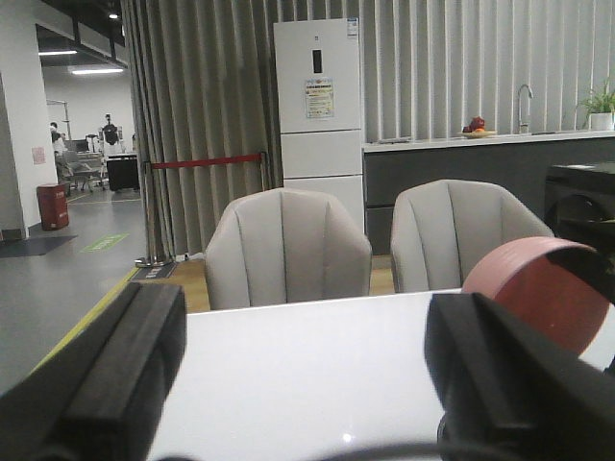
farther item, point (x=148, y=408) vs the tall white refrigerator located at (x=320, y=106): The tall white refrigerator located at (x=320, y=106).
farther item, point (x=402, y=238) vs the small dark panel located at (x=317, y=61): The small dark panel located at (x=317, y=61).
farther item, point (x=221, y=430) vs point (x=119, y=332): Point (x=221, y=430).
